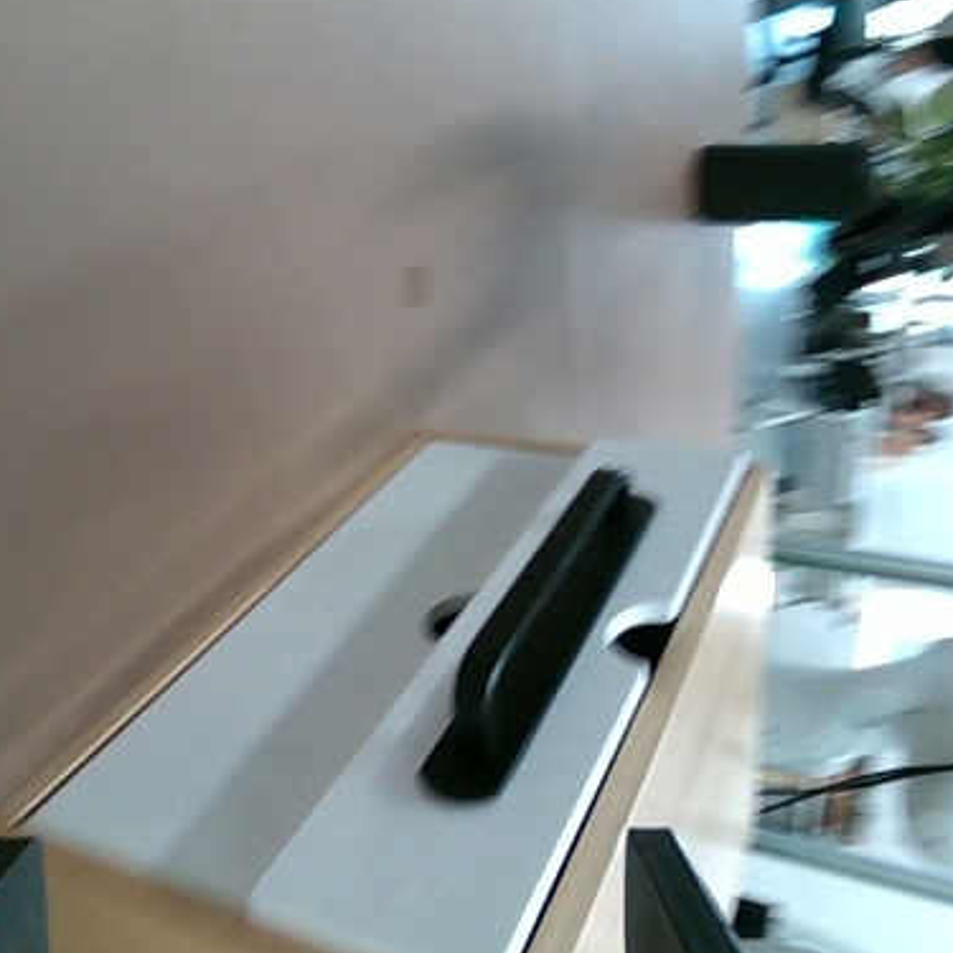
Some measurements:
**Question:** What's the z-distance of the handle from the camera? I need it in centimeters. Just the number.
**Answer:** 36.6

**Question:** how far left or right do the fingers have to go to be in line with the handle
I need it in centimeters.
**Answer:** right: 5.9

